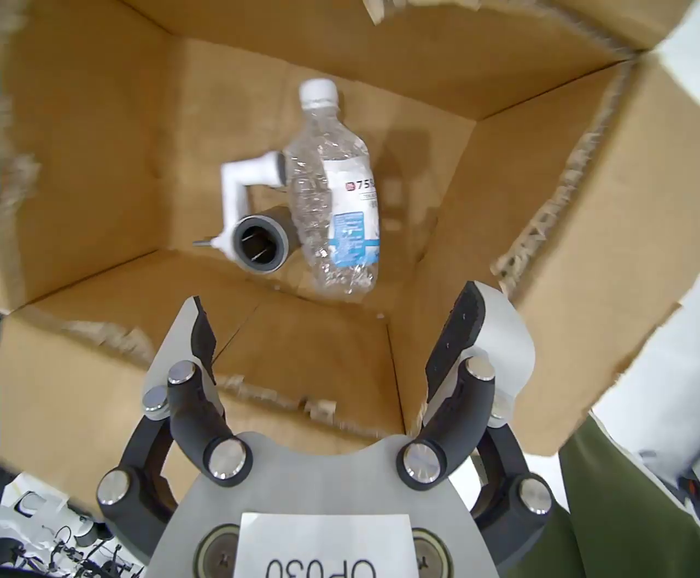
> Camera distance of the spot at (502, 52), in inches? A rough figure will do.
I'd estimate 4 in.
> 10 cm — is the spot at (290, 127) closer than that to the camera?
No
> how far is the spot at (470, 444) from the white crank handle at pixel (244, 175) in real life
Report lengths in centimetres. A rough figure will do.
I get 26 cm.
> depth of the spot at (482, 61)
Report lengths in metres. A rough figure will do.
0.13 m, roughly.
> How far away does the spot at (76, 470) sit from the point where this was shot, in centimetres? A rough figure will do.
I'd say 19 cm.
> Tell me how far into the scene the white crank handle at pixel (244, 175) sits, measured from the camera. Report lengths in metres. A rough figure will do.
Close to 0.24 m.
